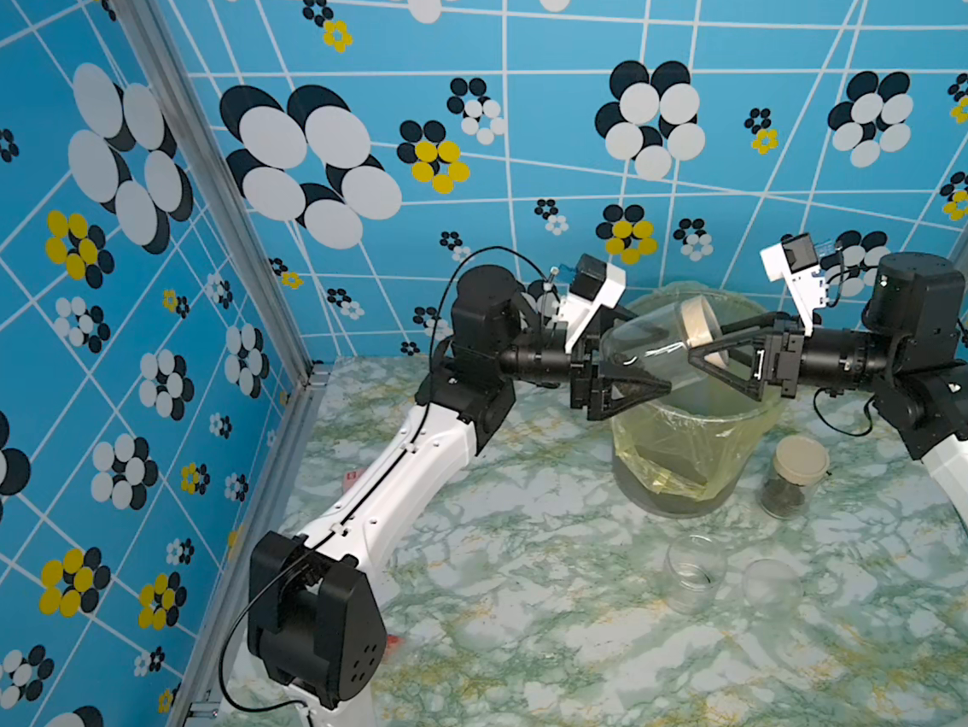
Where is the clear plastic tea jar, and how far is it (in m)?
(695, 563), 0.961 m
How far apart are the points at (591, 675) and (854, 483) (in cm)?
55.3
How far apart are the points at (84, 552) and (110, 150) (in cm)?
47.7
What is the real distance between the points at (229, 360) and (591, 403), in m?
0.700
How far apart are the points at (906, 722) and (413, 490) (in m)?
0.724
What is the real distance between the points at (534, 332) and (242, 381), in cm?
66.2
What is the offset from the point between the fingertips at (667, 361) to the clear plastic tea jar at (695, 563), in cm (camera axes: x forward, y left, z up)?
30.4, -9.2, -27.8
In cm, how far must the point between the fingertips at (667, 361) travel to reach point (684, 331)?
5.8
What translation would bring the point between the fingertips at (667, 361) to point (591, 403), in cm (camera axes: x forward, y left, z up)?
-3.5, 8.2, -4.5
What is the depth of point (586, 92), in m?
0.882
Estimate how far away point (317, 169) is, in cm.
95.3
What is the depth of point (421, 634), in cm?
89.8
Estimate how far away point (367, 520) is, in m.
0.502
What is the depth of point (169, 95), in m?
0.833
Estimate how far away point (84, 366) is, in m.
0.720
